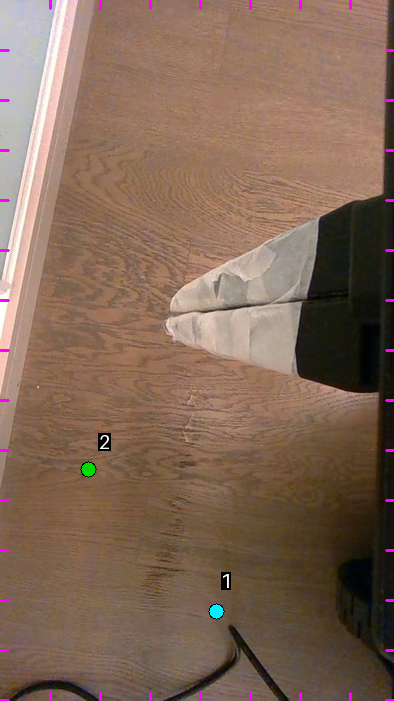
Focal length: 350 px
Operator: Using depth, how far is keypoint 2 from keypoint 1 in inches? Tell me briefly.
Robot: About 12.3 in, straight-line.
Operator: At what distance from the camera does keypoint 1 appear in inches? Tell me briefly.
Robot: 22.3 in or so.
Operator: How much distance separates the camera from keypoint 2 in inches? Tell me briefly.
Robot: About 22.1 in.
